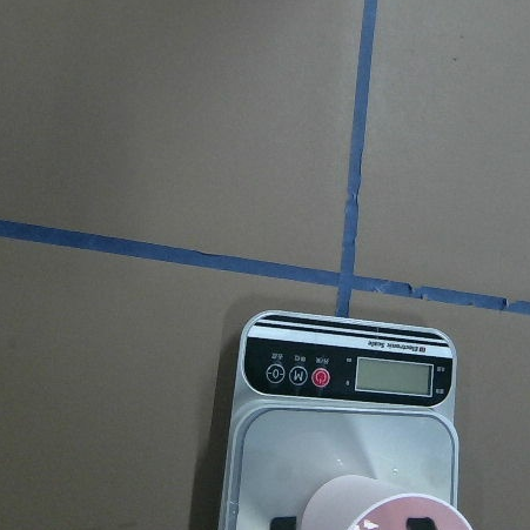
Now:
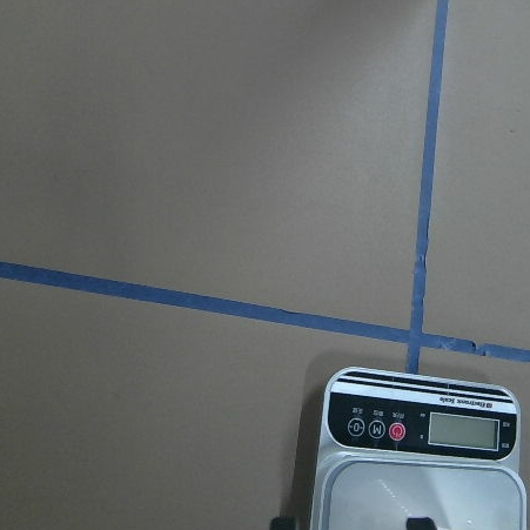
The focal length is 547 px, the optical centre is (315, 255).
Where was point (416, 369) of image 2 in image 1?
[346, 313]
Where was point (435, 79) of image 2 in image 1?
[370, 1]
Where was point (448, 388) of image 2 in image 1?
[377, 331]
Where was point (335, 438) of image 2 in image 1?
[252, 386]
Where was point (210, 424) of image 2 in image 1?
[117, 374]
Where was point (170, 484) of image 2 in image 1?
[73, 437]
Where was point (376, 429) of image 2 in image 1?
[297, 375]
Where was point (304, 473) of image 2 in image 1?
[223, 423]
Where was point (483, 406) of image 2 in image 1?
[416, 350]
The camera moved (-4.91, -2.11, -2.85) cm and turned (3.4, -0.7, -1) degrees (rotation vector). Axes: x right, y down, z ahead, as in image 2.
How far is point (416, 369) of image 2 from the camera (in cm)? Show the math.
Match in image 1: (346, 313)
Lens distortion: small
Without the rotation = (346, 313) rotated by (-3.4, 0.7, 1) degrees = (352, 347)
Parallax in x = 352 - 416 = -64 px
Pixels from centre = 352 - 315 = 37 px
Depth = (focal length * move right - pixels from centre * move ahead) / parallax = (547 * (-4.91) - 37 * (-2.85)) / (-64) = (-2685.77 - (-105.45)) / (-64) = -2580.32 / (-64) = 40.3 cm
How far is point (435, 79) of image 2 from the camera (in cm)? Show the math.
Match in image 1: (370, 1)
Lens distortion: small
Without the rotation = (370, 1) rotated by (-3.4, 0.7, 1) degrees = (379, 40)
Parallax in x = 379 - 435 = -56 px
Pixels from centre = 379 - 315 = 64 px
Depth = (focal length * move right - pixels from centre * move ahead) / parallax = (547 * (-4.91) - 64 * (-2.85)) / (-56) = (-2685.77 - (-182.4)) / (-56) = -2503.37 / (-56) = 44.7 cm
